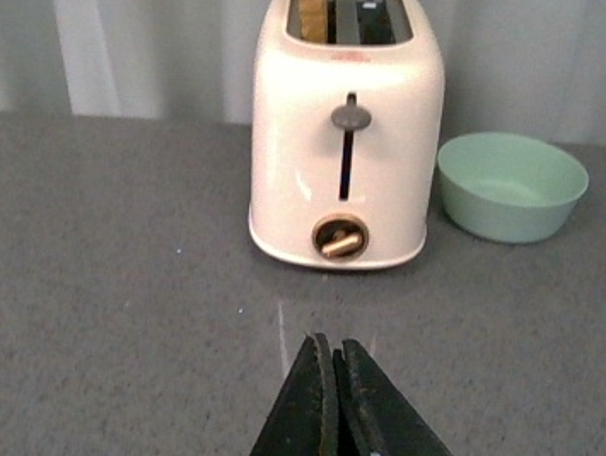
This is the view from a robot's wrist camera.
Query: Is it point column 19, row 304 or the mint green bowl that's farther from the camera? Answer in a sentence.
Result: The more distant is the mint green bowl.
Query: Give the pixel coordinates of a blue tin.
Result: I don't see a blue tin.
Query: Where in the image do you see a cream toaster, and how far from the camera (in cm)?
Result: column 347, row 125, 40 centimeters
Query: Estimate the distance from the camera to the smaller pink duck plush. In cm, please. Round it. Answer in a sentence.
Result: I'd need a view that shows the smaller pink duck plush, and this one doesn't.
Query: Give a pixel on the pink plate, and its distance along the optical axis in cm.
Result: I don't see the pink plate anywhere in the frame.
